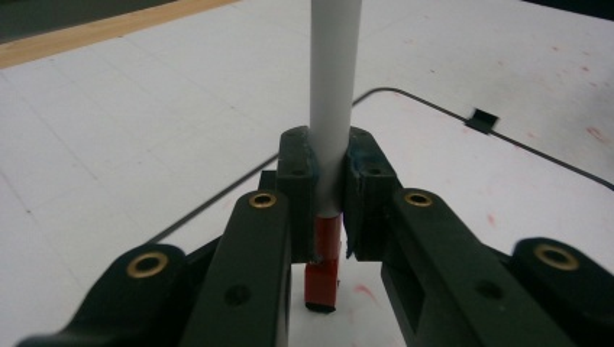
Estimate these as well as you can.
Question: Along the viewing direction, how far away is the white marker at column 333, row 93?
Answer: 8.4 centimetres

Question: How far from the camera would you say the spot at pixel column 73, row 278 is?
Answer: 12.6 centimetres

Question: Quick sanity check: the spot at pixel column 39, row 223 more than 20 centimetres out from the camera? True or false?
Answer: false

Question: From the camera's point of view, is the spot at pixel column 394, row 152 more than 7 centimetres away? True or false?
Answer: true

Question: Quick one: depth of the spot at pixel column 396, row 99?
Answer: 22.1 centimetres

